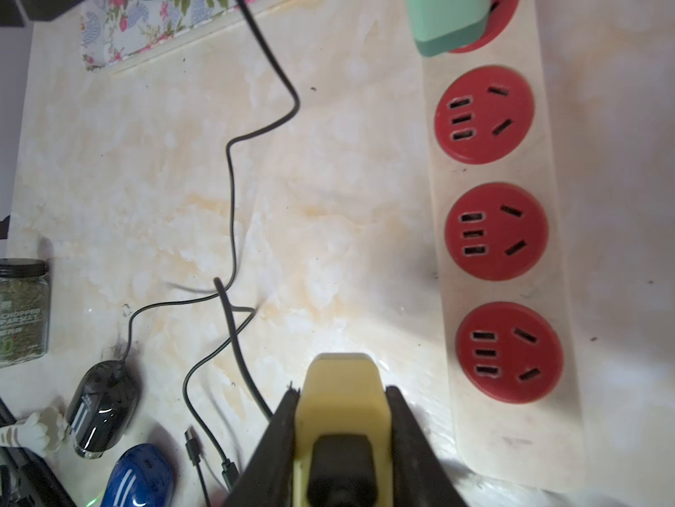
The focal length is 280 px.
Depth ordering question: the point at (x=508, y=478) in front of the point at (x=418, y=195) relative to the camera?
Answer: yes
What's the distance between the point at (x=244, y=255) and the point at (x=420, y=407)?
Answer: 14.9 centimeters
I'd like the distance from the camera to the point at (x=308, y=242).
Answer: 18.8 centimeters
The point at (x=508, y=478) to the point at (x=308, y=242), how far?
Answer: 14.7 centimeters
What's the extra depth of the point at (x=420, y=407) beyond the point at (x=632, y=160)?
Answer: 4.2 centimeters
